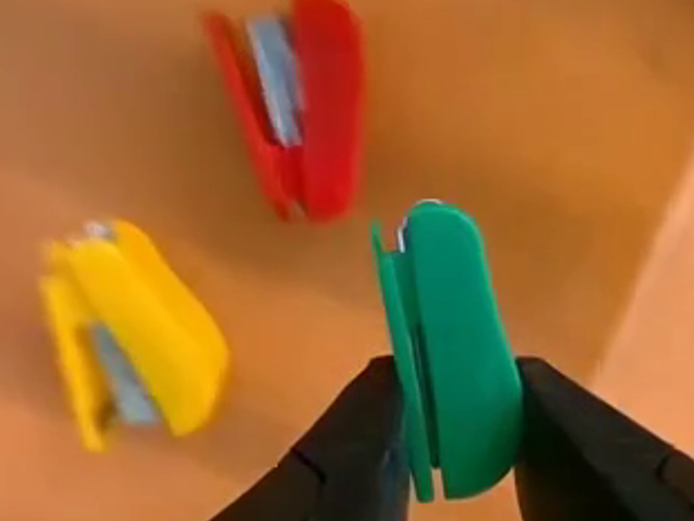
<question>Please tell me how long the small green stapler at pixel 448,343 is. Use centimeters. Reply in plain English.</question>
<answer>Estimated 4.0 cm.</answer>
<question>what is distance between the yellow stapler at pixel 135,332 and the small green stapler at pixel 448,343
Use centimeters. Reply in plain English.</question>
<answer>It's about 6.3 cm.</answer>
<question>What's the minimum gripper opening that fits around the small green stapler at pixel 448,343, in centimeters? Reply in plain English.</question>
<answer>My estimate is 1.5 cm.</answer>
